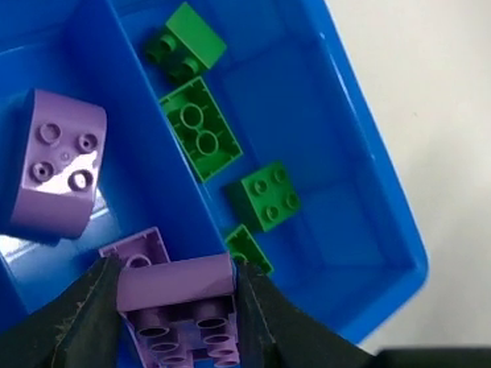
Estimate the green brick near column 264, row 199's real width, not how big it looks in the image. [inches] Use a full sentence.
Side to side, the width of the green brick near column 264, row 199 is about 1.4 inches.
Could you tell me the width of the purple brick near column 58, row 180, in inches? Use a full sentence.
The span of the purple brick near column 58, row 180 from edge to edge is 1.1 inches.
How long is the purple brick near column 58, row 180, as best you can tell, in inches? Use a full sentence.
At full length, the purple brick near column 58, row 180 measures close to 2.3 inches.
